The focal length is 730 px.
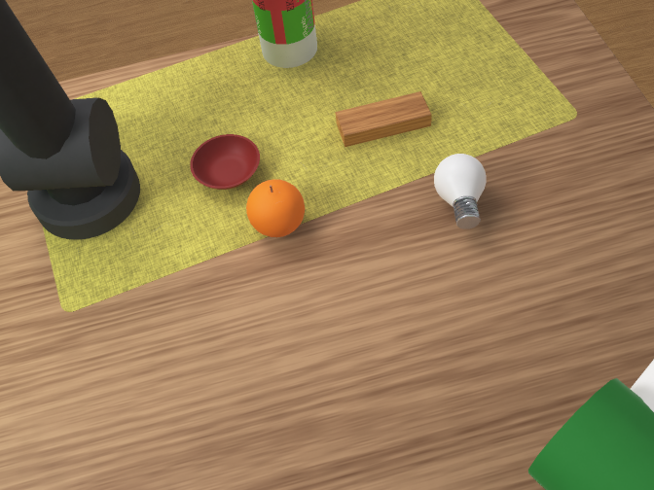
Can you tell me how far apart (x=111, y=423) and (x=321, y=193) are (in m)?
0.340

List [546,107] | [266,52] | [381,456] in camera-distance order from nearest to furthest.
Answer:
[381,456] < [546,107] < [266,52]

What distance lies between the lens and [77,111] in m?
0.750

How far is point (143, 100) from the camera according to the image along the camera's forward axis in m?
0.956

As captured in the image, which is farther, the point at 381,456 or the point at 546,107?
the point at 546,107

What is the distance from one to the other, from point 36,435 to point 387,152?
1.620 feet

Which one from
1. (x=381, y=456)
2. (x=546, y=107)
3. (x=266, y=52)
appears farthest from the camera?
(x=266, y=52)

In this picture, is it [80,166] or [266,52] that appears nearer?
[80,166]

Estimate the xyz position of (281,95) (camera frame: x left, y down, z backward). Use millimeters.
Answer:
(59, -193, -941)

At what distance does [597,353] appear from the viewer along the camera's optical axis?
0.710m

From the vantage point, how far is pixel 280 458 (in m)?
0.676

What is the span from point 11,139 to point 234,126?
0.916 ft

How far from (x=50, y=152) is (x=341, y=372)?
1.220 ft

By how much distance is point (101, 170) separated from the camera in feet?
2.530

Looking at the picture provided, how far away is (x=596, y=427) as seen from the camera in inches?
10.65

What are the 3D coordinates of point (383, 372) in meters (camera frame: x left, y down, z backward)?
(-0.056, 0.126, -0.715)

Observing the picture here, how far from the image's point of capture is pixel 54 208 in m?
0.819

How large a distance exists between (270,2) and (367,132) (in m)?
0.200

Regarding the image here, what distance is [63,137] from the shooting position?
0.736 meters

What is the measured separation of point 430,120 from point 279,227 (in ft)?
0.794

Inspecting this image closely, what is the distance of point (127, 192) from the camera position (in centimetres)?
82.9

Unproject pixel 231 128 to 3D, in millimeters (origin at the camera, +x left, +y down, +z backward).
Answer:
(121, -147, -915)
